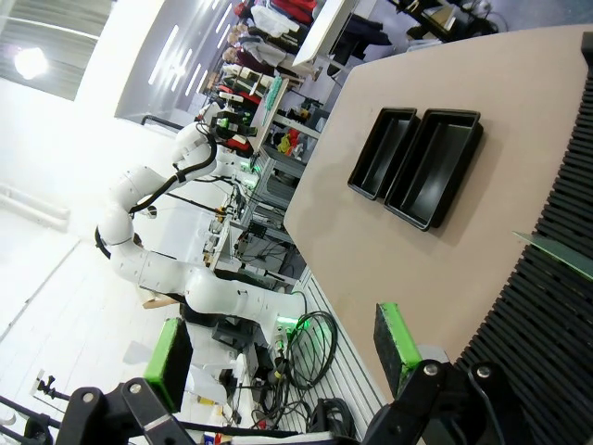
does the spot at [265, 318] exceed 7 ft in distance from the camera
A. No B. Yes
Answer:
A
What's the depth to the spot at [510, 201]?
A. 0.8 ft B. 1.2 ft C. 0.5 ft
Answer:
B
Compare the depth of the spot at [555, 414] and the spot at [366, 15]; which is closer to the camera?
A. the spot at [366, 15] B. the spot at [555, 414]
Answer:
B
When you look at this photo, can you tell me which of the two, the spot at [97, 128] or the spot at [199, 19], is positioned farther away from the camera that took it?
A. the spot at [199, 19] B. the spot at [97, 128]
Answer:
A
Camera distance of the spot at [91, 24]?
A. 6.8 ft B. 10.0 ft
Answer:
B
